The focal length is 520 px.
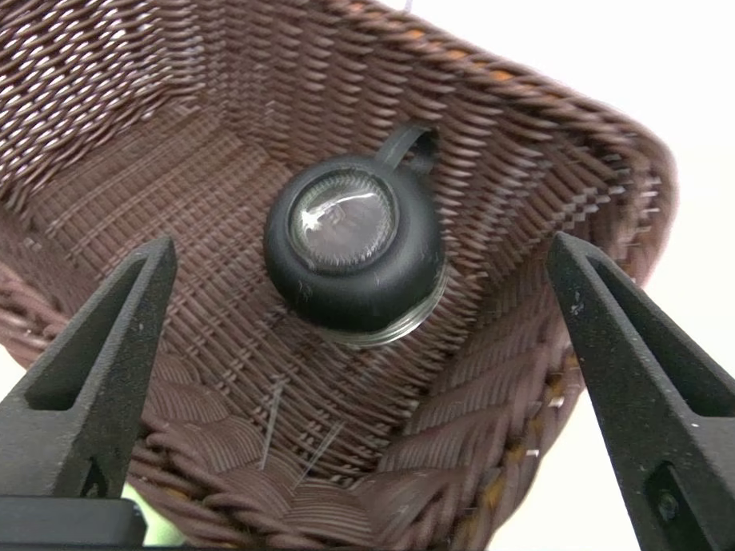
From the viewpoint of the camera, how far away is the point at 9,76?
237mm

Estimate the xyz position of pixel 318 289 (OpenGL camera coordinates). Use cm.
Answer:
(-1.9, -0.5, -19.5)

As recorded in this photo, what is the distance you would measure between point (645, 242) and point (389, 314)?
0.09m

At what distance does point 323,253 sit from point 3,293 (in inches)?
4.15

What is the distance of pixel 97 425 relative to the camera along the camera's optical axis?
0.07 meters

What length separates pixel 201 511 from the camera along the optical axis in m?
0.11

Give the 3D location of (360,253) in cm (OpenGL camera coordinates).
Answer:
(-0.3, 0.8, -19.6)

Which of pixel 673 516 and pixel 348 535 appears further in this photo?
pixel 348 535

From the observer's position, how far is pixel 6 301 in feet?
0.43

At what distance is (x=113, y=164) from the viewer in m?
0.28

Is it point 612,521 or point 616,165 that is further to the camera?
point 612,521

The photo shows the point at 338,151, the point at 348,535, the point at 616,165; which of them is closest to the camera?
the point at 348,535

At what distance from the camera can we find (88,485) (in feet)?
0.24

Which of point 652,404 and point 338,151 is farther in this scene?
point 338,151

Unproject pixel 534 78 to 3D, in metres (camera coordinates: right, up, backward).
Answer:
(0.062, 0.074, -0.202)

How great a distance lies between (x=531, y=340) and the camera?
16.1cm

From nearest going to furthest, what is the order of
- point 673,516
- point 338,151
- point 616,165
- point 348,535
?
point 673,516 < point 348,535 < point 616,165 < point 338,151

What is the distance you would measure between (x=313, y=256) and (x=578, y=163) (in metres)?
0.11

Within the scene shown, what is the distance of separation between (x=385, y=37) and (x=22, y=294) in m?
0.17

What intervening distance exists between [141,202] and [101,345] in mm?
197

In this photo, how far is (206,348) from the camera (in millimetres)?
227

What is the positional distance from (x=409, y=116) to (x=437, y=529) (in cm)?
17.6

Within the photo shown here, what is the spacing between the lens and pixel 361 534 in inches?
4.77
